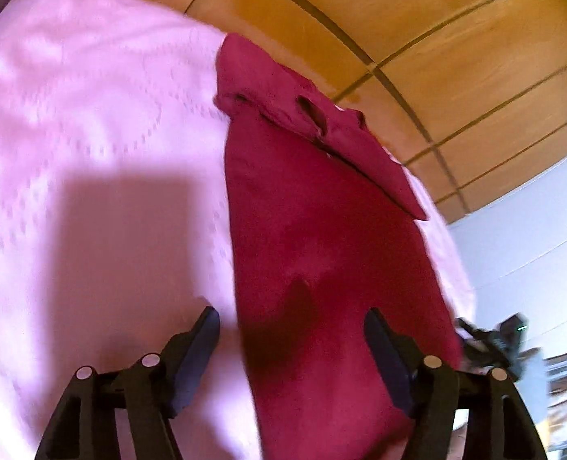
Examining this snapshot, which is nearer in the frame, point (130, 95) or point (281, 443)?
point (281, 443)

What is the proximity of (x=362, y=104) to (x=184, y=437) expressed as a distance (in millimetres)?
693

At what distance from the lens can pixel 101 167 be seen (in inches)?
4.59

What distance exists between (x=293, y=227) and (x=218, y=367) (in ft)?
0.367

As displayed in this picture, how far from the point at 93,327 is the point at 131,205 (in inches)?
2.73

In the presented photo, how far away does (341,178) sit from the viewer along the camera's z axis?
290mm

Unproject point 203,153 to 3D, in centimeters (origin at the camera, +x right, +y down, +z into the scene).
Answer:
(-6.1, -5.9, 17.8)

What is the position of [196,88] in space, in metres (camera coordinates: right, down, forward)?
(-0.086, -0.142, 0.210)

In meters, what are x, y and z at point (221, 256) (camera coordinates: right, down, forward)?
(-0.037, 0.016, 0.146)

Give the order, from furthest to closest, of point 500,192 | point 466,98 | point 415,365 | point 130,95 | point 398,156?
point 500,192 > point 398,156 > point 466,98 > point 130,95 > point 415,365

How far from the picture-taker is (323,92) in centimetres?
53.5

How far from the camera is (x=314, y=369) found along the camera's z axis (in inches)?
5.21

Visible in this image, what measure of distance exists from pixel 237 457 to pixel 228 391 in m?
0.038

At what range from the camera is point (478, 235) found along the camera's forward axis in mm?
1110

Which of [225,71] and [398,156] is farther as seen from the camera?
[398,156]

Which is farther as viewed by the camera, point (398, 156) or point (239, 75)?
point (398, 156)

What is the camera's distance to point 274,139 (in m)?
0.236

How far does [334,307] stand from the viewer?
169 millimetres

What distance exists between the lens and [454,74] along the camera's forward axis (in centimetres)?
45.3

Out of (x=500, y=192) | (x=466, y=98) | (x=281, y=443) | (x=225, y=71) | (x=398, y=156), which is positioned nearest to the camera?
(x=281, y=443)

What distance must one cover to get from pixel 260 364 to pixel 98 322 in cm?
8.4

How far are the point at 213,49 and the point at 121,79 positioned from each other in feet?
0.555

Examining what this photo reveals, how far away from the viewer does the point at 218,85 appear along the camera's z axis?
217mm
